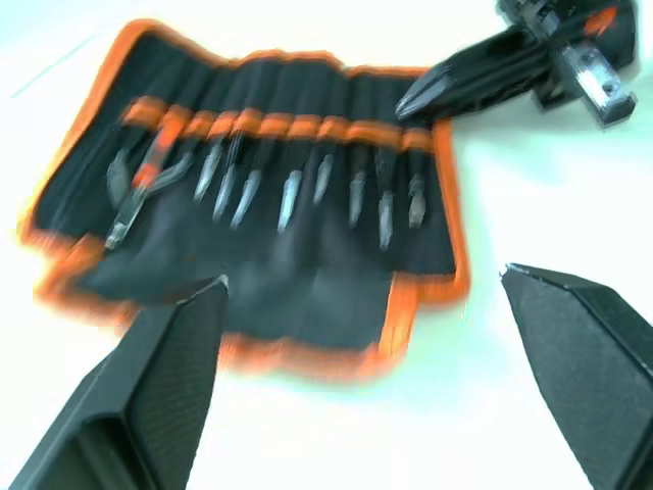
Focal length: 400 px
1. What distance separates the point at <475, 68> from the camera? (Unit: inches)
8.0 in
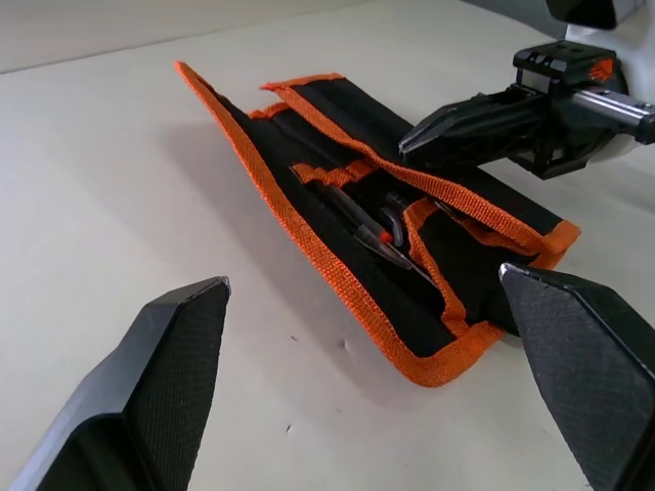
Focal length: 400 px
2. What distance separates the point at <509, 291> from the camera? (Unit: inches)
3.9 in
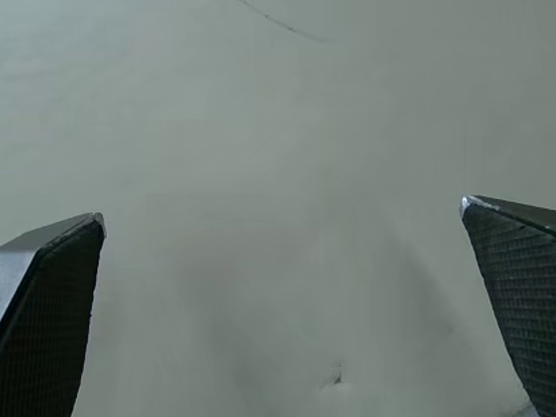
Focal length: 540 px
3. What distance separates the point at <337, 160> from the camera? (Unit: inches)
5.5 in
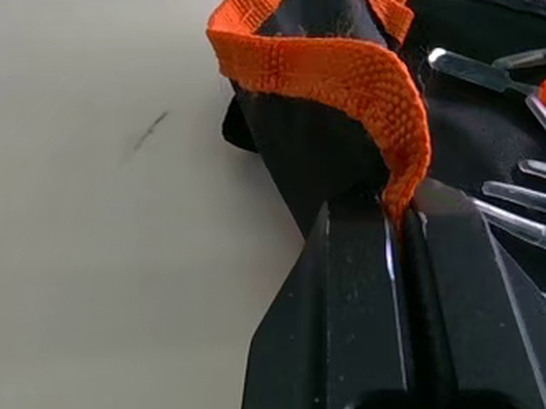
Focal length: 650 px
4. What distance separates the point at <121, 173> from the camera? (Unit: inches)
5.9 in
